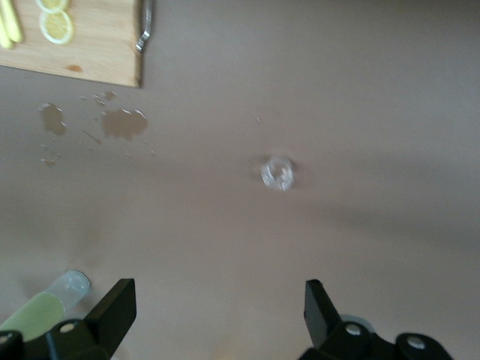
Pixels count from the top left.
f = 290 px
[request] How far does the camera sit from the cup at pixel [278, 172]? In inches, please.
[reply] 20.7in
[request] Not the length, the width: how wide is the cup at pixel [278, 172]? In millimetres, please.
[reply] 58mm
